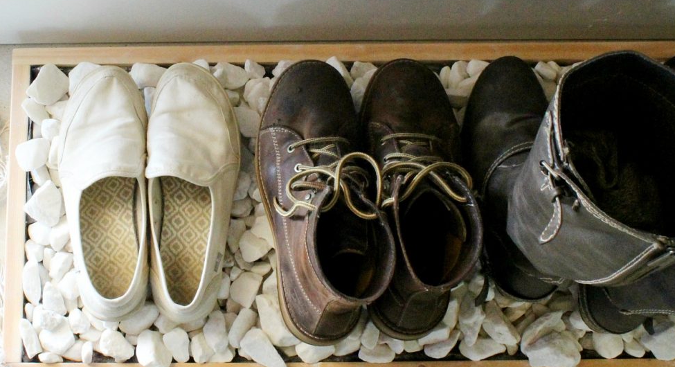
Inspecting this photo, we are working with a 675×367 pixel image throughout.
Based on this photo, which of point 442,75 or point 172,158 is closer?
point 172,158

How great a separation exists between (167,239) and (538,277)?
53 cm

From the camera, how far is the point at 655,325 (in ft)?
3.38

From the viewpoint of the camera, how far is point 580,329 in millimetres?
1025

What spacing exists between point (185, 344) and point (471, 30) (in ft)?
2.29

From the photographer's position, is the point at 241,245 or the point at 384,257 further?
the point at 241,245

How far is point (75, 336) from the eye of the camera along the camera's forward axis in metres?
0.97

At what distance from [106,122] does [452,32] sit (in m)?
0.60

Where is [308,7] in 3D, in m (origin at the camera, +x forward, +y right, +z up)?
(1.04, -0.05, 0.28)

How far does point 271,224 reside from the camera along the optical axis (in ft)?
3.20

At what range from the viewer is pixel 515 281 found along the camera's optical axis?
944mm

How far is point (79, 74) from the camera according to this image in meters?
1.02

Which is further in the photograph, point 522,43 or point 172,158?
point 522,43

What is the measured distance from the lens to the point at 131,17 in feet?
3.44

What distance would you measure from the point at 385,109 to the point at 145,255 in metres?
0.42

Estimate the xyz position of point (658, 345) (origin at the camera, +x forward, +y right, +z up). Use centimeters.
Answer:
(102, 49, -25)

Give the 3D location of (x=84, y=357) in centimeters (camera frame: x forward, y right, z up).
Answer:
(94, -37, -26)

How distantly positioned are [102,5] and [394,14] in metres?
0.47

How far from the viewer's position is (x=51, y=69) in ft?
3.33

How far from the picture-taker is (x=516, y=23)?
1.12m

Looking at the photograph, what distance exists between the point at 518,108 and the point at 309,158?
0.33 metres
